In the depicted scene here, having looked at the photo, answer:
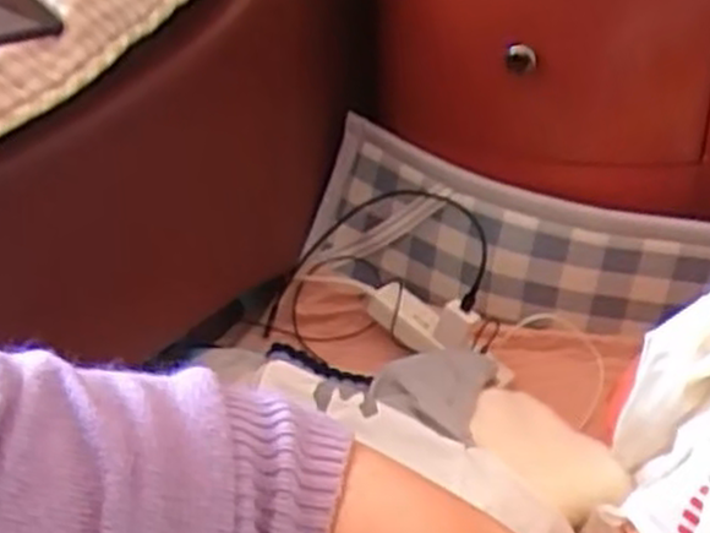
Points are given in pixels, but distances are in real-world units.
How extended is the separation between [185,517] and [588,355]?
0.928 m

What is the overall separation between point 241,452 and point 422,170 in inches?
34.74

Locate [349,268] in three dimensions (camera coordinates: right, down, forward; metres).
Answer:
(-0.007, 0.003, 1.261)

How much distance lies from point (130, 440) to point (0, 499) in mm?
40

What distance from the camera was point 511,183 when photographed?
1102 millimetres

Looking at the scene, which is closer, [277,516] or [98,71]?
[277,516]

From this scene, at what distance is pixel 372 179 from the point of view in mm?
1213

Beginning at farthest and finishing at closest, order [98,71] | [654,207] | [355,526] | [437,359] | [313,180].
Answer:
[313,180] → [654,207] → [437,359] → [98,71] → [355,526]

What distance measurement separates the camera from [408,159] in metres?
1.155

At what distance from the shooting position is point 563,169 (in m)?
1.046

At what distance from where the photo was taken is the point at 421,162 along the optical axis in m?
1.133

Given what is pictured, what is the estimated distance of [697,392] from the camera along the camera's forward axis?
0.685 meters

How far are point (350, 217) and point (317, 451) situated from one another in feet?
3.062

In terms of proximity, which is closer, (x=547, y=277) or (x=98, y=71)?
(x=98, y=71)

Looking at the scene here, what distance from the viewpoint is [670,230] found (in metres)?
1.051

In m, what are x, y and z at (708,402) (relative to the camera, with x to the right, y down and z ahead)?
(0.255, 0.098, 0.681)

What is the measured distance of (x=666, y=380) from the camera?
0.699 metres

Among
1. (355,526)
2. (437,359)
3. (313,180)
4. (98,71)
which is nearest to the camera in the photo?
(355,526)

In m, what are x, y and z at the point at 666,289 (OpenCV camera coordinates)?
(0.359, 0.027, 1.081)

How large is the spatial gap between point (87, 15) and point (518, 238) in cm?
55.6

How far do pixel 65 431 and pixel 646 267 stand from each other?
920mm

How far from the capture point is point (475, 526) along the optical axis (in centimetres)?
26.8

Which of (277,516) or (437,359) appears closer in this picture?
(277,516)
